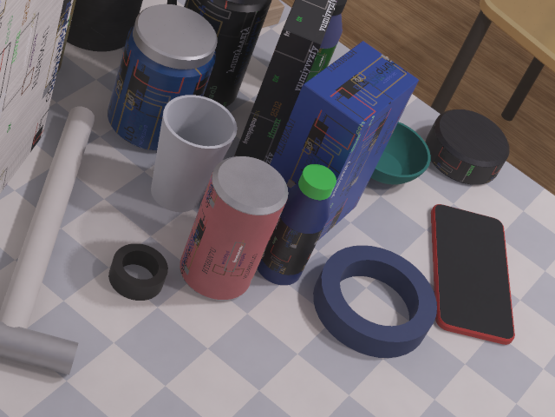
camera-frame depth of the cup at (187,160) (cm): 110.3
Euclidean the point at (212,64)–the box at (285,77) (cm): 7.0
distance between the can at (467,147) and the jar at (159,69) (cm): 35.1
